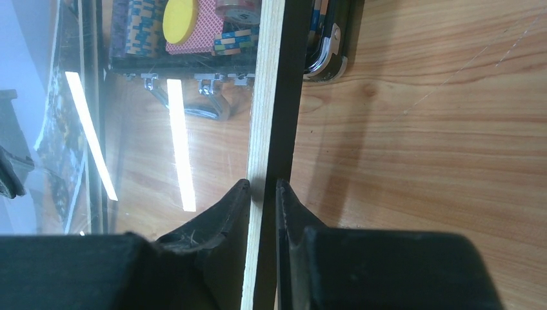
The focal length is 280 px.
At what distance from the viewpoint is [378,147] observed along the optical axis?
0.519ft

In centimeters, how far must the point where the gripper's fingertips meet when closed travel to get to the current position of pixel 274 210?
1.9

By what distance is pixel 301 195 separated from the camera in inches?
7.58

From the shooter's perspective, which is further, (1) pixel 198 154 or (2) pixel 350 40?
(1) pixel 198 154

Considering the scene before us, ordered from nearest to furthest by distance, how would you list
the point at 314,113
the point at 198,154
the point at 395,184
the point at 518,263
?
1. the point at 518,263
2. the point at 395,184
3. the point at 314,113
4. the point at 198,154

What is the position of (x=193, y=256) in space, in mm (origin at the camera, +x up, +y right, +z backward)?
(-19, -14, -52)

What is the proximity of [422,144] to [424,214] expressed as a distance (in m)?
0.04

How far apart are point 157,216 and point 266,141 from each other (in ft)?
0.79

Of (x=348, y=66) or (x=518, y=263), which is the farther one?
(x=348, y=66)

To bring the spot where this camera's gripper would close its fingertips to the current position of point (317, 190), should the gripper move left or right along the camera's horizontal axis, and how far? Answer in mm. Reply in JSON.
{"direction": "right", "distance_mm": 37}

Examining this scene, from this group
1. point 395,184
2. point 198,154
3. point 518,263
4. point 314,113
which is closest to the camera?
point 518,263

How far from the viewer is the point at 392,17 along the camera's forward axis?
0.505 feet

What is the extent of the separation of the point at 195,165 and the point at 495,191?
0.23m

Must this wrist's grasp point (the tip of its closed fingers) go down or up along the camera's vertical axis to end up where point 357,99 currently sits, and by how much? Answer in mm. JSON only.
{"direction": "up", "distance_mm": 50}

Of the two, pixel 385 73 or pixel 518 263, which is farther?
pixel 385 73

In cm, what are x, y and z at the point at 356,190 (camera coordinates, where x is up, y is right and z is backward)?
(-2.2, 5.2, -16.7)

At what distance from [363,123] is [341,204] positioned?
0.05 m

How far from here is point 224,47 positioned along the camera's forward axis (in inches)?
7.32

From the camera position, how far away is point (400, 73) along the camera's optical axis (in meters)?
0.15

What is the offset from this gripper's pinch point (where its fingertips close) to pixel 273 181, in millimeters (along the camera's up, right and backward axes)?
(3, 7, 0)

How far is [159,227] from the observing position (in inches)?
12.66

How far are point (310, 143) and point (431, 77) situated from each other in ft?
0.26

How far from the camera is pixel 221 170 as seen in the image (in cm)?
24.9

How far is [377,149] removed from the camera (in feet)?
0.52

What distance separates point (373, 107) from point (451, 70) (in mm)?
41

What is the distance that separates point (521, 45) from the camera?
0.391ft

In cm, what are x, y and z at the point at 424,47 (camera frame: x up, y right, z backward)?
(5.5, 8.1, -14.3)
